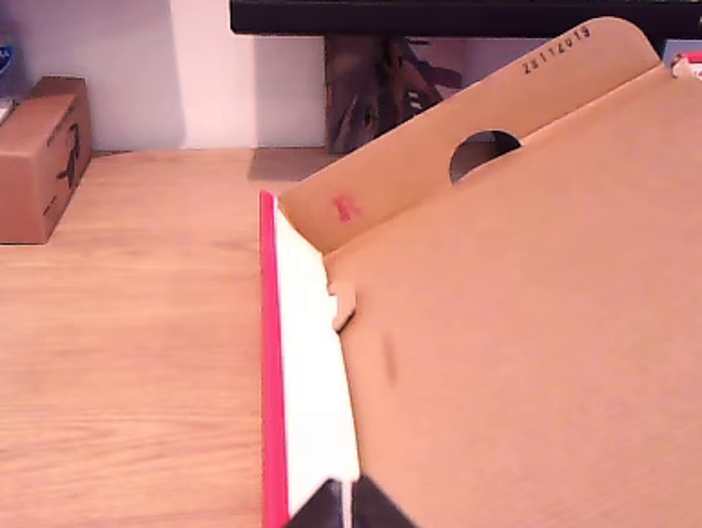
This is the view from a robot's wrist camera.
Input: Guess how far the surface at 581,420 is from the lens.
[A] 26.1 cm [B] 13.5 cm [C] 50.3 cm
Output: [A]
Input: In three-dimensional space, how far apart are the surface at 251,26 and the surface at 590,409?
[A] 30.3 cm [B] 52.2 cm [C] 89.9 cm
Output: [A]
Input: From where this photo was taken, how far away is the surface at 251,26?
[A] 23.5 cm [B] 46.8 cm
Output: [B]
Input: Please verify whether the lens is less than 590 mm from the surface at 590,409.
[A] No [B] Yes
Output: [B]
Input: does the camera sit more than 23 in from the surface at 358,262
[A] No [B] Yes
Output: [A]
